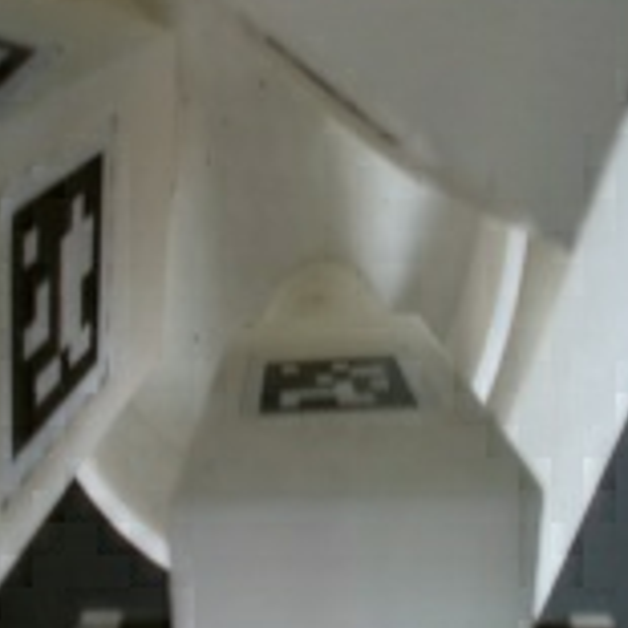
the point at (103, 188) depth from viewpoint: 10 centimetres.
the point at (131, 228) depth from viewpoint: 11 centimetres.
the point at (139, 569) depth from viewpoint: 17 centimetres.
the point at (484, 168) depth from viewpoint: 5 centimetres.
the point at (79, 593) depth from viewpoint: 17 centimetres.
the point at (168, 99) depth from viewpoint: 12 centimetres.
